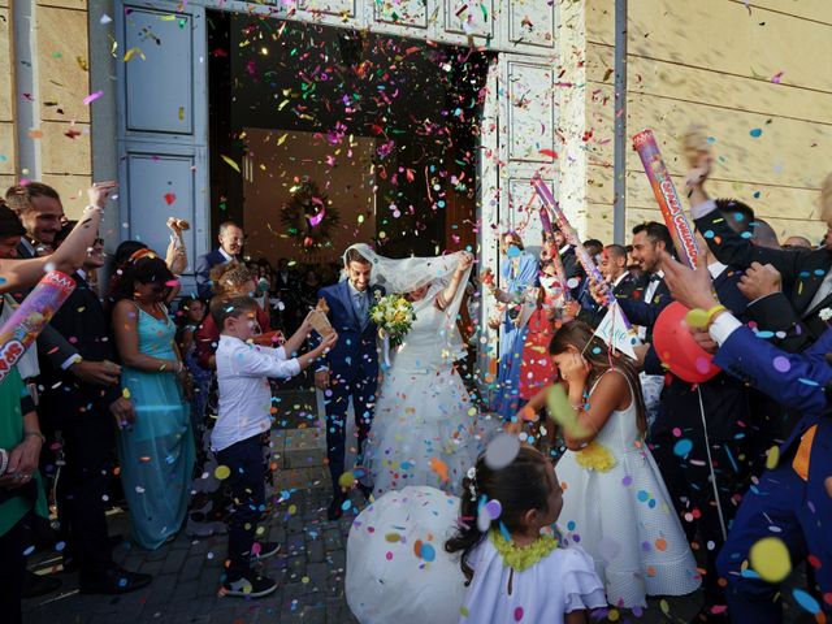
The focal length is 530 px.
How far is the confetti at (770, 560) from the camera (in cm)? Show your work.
Endpoints: (771, 536), (771, 583)
Actual size: about 16.7 cm
Apparent size = 583 - 536 = 47 px
Depth = focal length * actual size / apparent size = 530 * 16.7 / 47 = 188.3 cm
